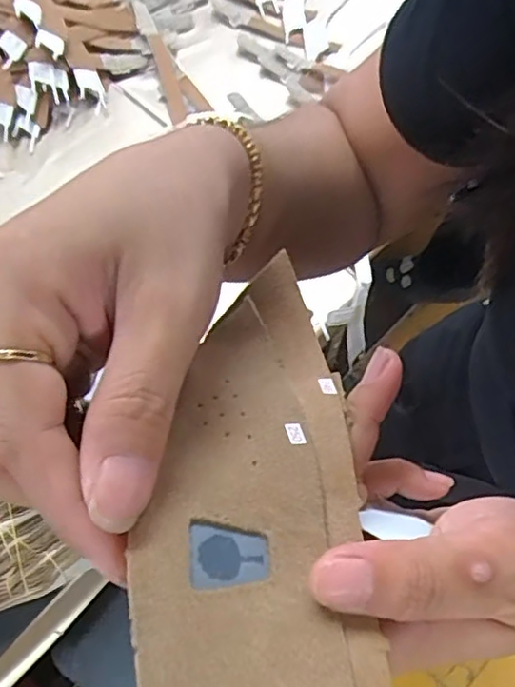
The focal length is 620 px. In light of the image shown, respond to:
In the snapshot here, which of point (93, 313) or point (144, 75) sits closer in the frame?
point (93, 313)

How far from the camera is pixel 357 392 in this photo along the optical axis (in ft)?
0.673

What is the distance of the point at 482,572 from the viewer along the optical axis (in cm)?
15.2

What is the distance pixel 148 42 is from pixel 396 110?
64.3 cm

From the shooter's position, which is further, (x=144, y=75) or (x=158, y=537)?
(x=144, y=75)

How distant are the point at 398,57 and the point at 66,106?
1.981 feet

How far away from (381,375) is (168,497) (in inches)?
3.35

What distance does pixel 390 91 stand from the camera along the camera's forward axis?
306mm

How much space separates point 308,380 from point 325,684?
0.099m

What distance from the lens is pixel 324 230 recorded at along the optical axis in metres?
0.309

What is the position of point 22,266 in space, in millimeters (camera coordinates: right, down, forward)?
(-54, -16, 148)

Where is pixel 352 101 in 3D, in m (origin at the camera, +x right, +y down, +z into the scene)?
(0.050, -0.122, 0.356)

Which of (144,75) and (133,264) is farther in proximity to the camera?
(144,75)

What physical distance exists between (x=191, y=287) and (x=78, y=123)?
72.8 cm

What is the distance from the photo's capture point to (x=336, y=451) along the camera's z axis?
184 mm

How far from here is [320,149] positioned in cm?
31.6

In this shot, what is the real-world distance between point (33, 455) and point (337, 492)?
8.5cm

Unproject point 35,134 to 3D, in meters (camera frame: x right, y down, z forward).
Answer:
(-0.269, -0.240, 0.807)

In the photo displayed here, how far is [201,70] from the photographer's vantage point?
85.3cm

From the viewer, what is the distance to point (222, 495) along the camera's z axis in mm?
159

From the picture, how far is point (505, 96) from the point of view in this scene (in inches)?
9.25
